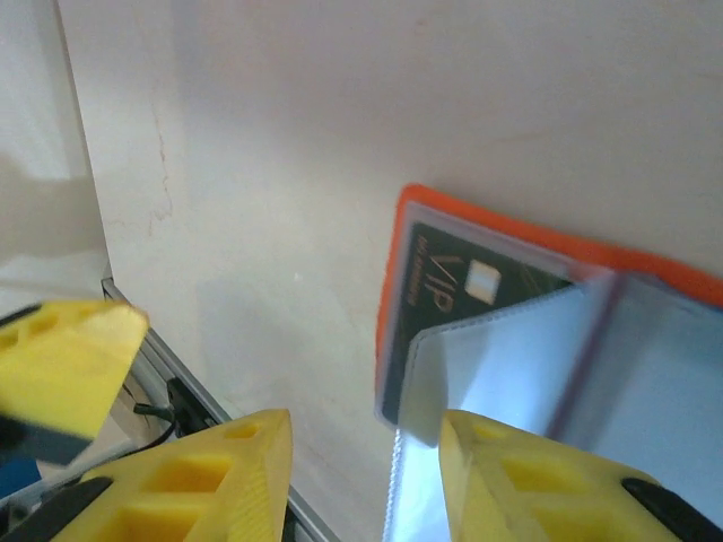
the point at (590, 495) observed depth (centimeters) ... 6.0
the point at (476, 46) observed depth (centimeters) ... 12.6
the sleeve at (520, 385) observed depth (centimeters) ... 12.9
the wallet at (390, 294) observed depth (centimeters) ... 16.5
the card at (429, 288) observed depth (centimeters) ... 14.7
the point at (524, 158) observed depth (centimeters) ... 12.5
